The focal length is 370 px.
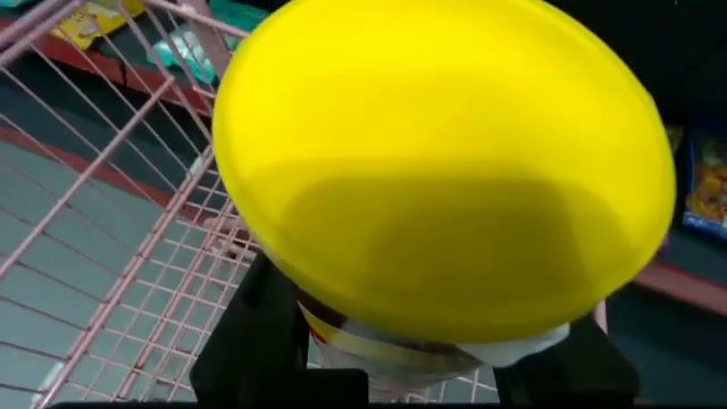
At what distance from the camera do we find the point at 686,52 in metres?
0.560

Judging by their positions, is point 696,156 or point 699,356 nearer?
point 696,156

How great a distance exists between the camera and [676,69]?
22.94 inches

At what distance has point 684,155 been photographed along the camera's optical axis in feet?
1.876

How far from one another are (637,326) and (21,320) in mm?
1553

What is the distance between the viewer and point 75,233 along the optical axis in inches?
40.56

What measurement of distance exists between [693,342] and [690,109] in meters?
0.593

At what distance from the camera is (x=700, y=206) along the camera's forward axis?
51.6 centimetres

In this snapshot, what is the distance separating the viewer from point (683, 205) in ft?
1.741

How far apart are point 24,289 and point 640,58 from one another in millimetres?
1473

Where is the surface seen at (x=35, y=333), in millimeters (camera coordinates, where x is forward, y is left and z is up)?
(949, 846, -319)

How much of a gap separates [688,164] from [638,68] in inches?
6.73

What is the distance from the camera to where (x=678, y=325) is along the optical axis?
35.11 inches

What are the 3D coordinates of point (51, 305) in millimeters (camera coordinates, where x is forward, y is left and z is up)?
(964, 819, -250)

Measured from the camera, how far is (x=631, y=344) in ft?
2.832

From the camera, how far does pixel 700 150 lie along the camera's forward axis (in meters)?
0.568

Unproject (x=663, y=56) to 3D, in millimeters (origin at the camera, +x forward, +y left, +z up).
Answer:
(573, -465, 238)

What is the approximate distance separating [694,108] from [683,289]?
1.044 ft

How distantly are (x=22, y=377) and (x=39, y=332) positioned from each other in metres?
0.106

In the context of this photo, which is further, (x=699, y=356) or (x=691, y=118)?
(x=699, y=356)
